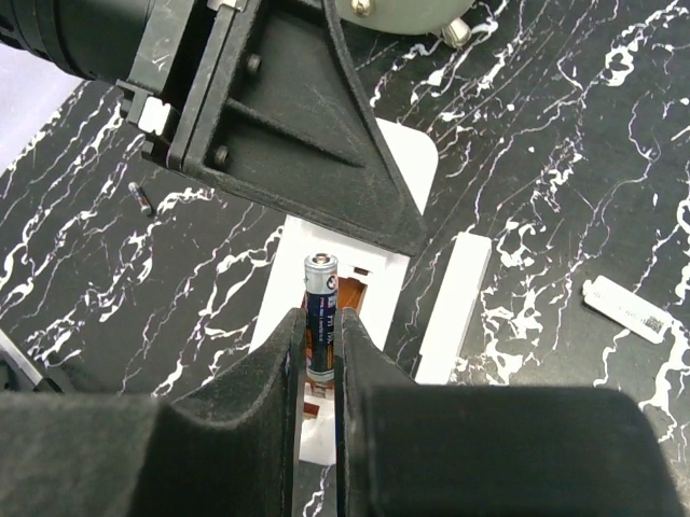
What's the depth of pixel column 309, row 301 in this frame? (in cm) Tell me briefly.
Roughly 14.0 cm.
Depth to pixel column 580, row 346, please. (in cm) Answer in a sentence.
It's about 33.6 cm away.
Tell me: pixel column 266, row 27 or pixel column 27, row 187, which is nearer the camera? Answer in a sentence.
Pretty sure it's pixel column 266, row 27.
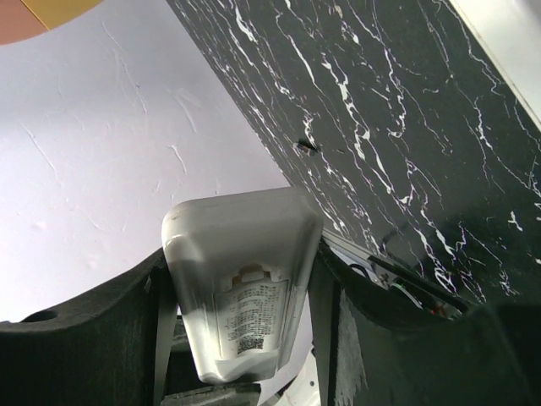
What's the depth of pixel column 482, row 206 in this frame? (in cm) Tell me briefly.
Roughly 26.2 cm.
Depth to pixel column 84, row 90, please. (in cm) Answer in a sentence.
It's about 62.5 cm away.
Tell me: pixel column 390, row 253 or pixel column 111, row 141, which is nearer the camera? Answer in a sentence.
Pretty sure it's pixel column 390, row 253.
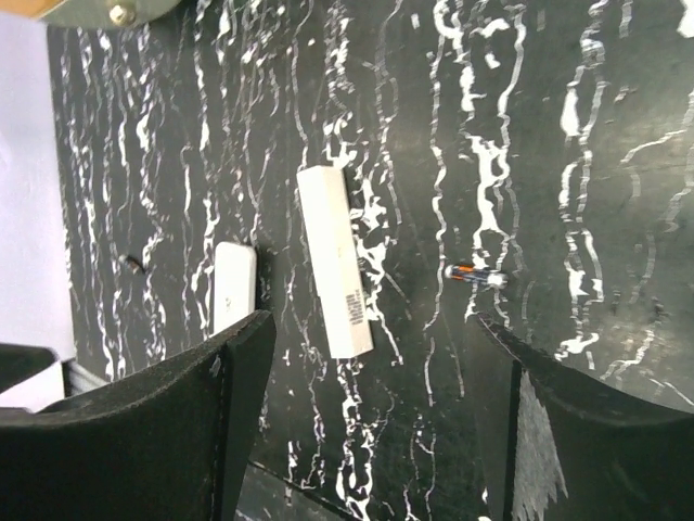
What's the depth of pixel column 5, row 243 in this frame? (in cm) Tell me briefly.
Roughly 73.9 cm.
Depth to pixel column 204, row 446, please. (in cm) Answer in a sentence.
It's about 9.6 cm away.
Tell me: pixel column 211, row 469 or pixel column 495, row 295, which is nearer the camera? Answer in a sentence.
Pretty sure it's pixel column 211, row 469.
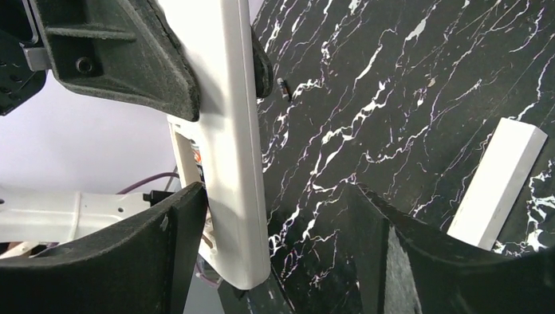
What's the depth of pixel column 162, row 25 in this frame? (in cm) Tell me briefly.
Roughly 11.0 cm.
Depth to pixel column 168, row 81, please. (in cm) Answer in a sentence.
It's about 11.1 cm away.
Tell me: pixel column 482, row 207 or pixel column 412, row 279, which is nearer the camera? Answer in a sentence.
Pretty sure it's pixel column 412, row 279.
